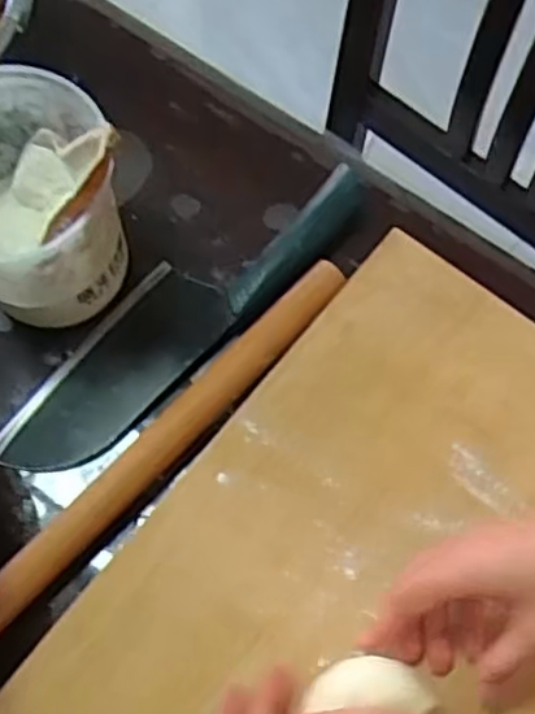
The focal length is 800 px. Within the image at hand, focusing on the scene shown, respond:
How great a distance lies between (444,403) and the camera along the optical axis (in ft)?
1.597

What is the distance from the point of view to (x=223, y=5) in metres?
1.826

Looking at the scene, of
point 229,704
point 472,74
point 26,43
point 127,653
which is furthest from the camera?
point 472,74

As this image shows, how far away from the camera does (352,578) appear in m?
0.439

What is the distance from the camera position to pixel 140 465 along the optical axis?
475 mm

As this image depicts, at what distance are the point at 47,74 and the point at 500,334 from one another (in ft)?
0.975

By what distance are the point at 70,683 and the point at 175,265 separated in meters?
0.276

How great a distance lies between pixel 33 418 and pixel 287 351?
0.165 meters

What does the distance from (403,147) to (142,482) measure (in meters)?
0.535

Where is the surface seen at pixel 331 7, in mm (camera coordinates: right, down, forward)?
(130, -671, 1771)

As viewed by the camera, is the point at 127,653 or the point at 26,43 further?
the point at 26,43

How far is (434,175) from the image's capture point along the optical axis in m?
0.873

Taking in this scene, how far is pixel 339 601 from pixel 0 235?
0.296 m

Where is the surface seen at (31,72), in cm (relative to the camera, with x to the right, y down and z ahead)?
(-12.7, -14.7, 47.6)

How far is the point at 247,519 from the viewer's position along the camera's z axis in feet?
1.492

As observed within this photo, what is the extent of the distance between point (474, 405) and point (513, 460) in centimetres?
4.1

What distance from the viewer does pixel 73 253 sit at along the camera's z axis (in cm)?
45.6

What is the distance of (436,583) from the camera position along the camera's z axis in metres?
0.367

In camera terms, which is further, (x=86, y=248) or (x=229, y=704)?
(x=86, y=248)

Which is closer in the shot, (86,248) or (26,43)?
(86,248)

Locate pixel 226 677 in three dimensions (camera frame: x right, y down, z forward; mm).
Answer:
(-23, 180, 423)

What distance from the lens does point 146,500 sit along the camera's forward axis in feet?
1.581

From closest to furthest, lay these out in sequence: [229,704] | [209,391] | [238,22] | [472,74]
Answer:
[229,704]
[209,391]
[472,74]
[238,22]
